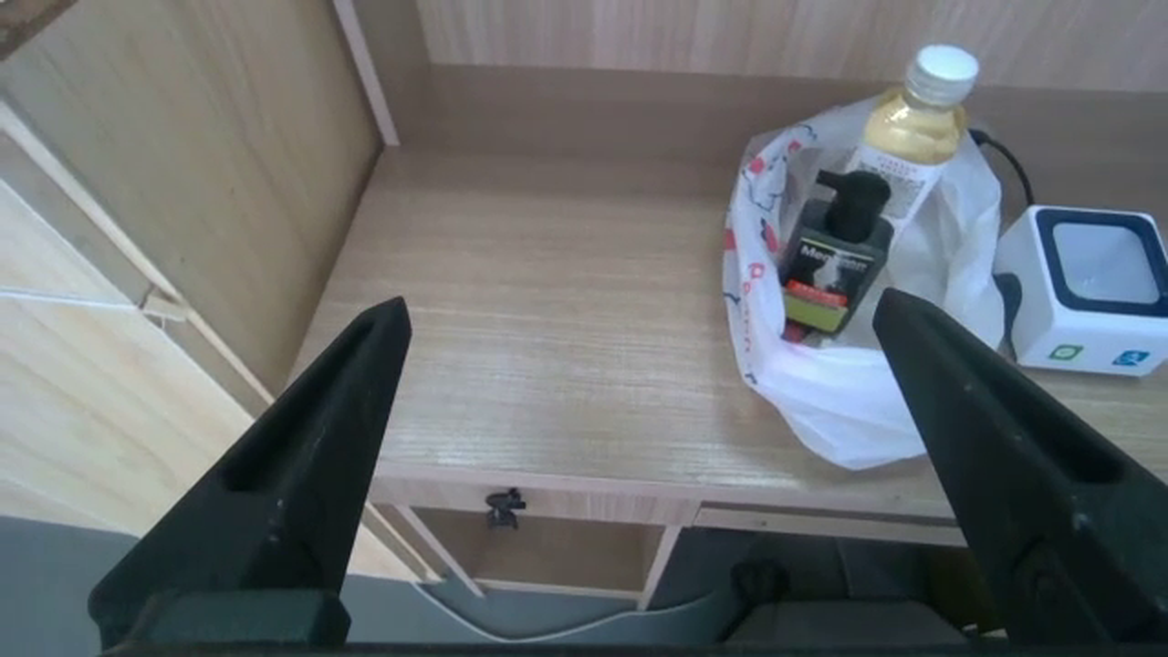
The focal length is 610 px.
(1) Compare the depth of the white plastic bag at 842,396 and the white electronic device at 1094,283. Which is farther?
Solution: white electronic device
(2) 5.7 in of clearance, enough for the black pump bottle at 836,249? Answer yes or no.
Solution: yes
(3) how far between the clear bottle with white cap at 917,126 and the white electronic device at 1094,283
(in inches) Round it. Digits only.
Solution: 7
